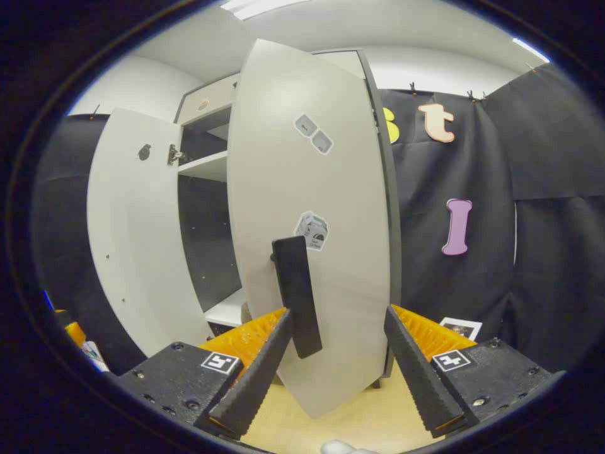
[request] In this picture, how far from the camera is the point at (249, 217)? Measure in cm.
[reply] I'd estimate 24.3 cm.
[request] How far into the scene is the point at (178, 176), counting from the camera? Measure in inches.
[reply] Estimated at 17.5 in.
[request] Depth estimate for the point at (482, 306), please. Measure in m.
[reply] Depth: 0.701 m.
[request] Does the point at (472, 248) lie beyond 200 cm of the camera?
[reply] no
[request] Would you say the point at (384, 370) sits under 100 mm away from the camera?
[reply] no
